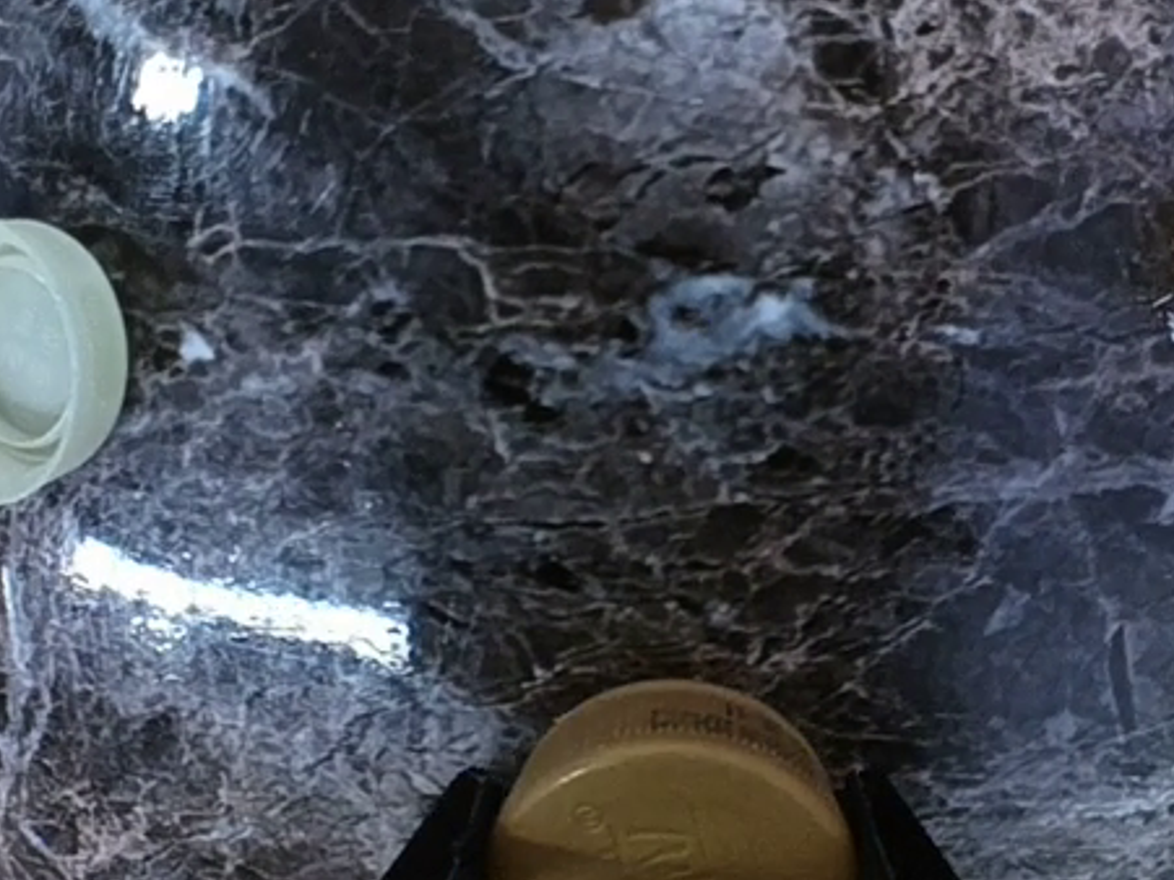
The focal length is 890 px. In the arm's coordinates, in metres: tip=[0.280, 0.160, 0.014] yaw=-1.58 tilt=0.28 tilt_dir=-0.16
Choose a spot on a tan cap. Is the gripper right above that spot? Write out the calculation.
Tan cap: pixel (672, 847)
Going straight down, the gripper lands at: (670, 814)
Offset right in the image ≈ -0.001 m
Offset up in the image ≈ 0.009 m, after correcting for the viewing angle (in raw pixels, the point is below the landing spot)
Image right, in the arm's axes = (cos(yaw), sin(yaw)) = (cos(-1.58), sin(-1.58)) = (-0.009, -1.000)
Image up, in the arm's axes = (-sin(yaw), cos(yaw)) = (1.000, -0.009)
Move = offset right × image right + offset up × image up = -0.001 × (-0.009, -1.000) + 0.009 × (1.000, -0.009) = (0.009, 0.001) m
Target = tip + move = (0.280, 0.160) + (0.009, 0.001) = (0.289, 0.161) m
Length of the move = √(0.009² + 0.001²) = 0.009 m
Lined up (within 0.02 m)? 0.009 < 0.02, so yes
